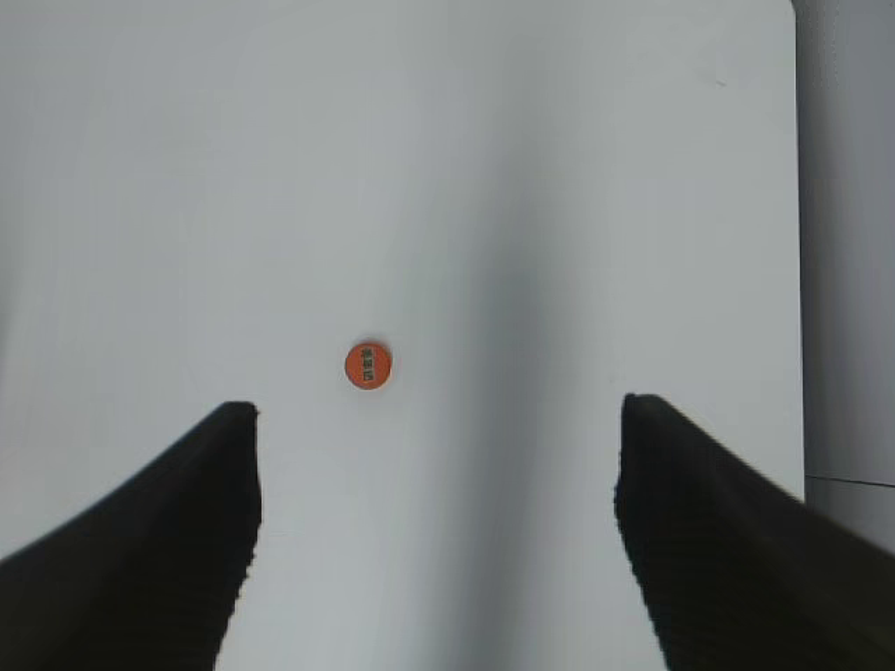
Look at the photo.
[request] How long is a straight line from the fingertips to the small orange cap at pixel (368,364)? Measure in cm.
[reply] around 31.1 centimeters
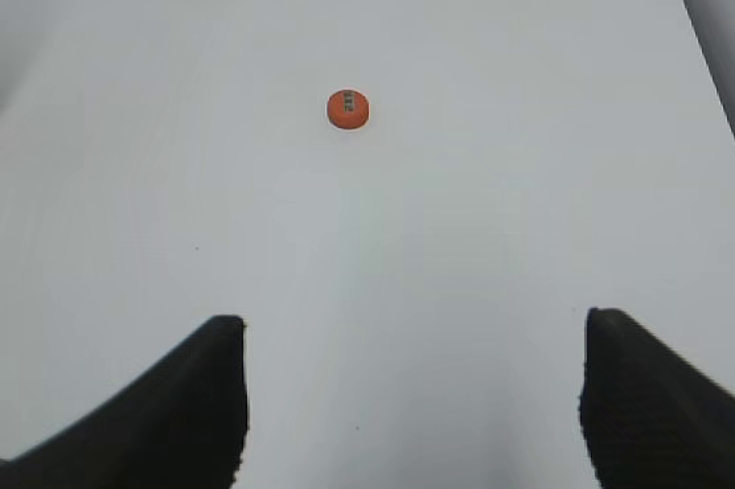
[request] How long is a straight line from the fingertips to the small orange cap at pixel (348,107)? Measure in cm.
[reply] around 34.4 centimeters
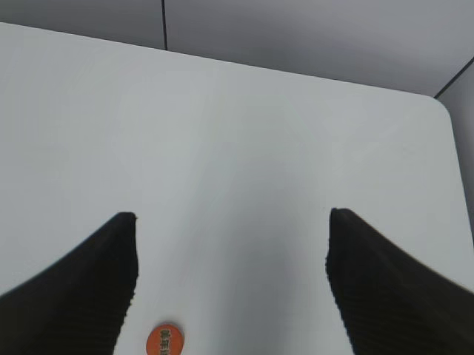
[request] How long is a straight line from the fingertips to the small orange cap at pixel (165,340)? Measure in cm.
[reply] around 20.3 centimeters
